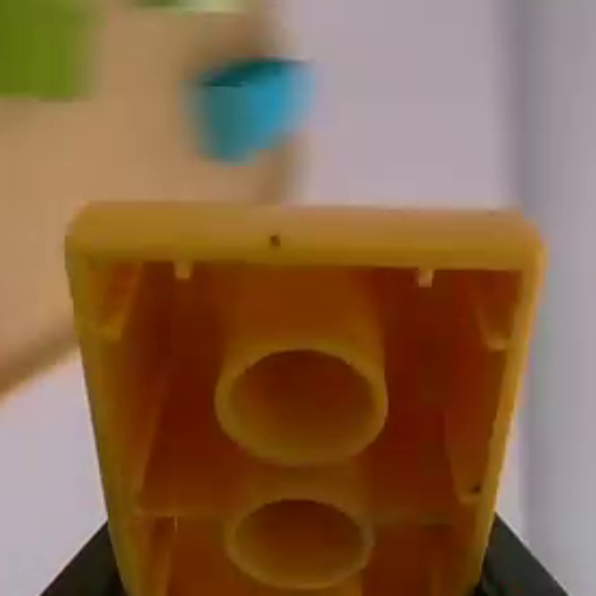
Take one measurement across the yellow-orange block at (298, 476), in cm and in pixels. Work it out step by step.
Real size ≈ 3.3 cm
Edges: (102, 475), (500, 478)
Size in pixels = √((500 − 102)² + (478 − 475)²) = 398 px
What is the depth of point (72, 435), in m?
0.296
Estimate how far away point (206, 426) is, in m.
0.077
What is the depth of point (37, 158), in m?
0.265
